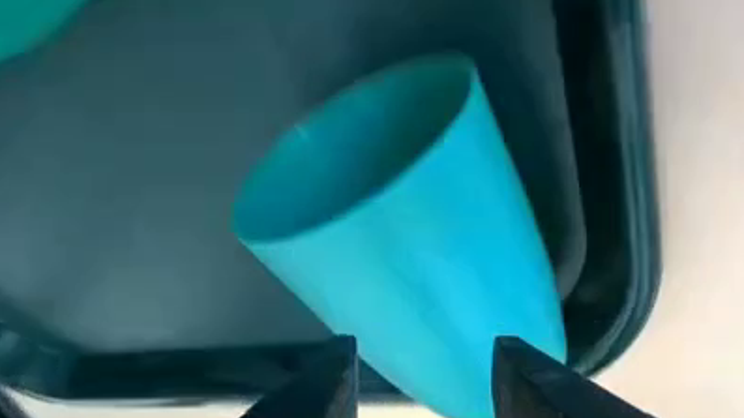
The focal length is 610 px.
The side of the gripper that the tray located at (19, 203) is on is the left.
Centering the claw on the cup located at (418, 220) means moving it 0.0 inches left and 0.5 inches up.
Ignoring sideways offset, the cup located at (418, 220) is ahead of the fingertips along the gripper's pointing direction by 2.0 inches.
